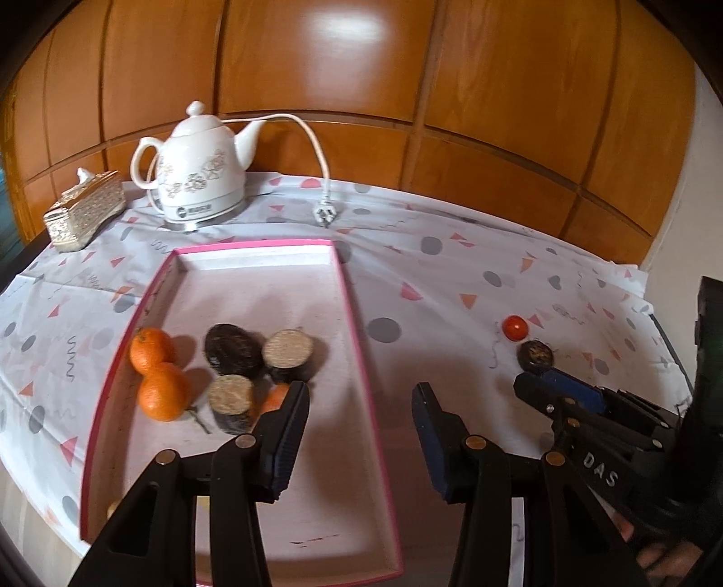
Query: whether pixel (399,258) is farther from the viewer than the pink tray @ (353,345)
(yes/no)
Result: yes
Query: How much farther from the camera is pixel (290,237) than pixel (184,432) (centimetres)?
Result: 17.2 centimetres
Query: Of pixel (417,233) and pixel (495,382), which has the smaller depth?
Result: pixel (495,382)
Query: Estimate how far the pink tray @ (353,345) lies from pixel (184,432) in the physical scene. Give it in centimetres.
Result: 13.7 centimetres
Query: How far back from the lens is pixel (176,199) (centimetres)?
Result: 31.5 centimetres
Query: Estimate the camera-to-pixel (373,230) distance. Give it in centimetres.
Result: 37.5 centimetres
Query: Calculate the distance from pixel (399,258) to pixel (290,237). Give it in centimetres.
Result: 13.6 centimetres
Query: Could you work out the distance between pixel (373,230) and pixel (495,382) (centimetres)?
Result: 25.5 centimetres
